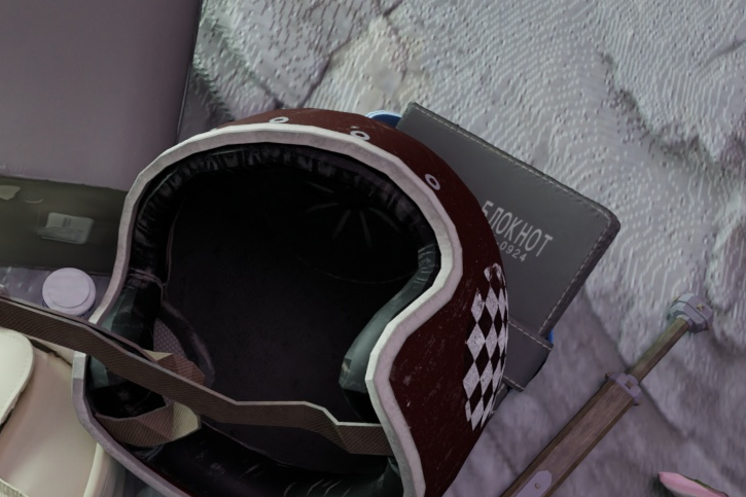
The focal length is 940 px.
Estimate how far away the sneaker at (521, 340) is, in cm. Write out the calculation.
Opposite edges: (379, 109), (523, 390)
True size across the view ~ 22.7 cm
Apparent size = sqrt((523 - 379)**2 + (390 - 109)**2) = 316 px
Distance from the camera = focal length * true size / apparent size = 940 * 22.7 / 316 = 67.5 cm
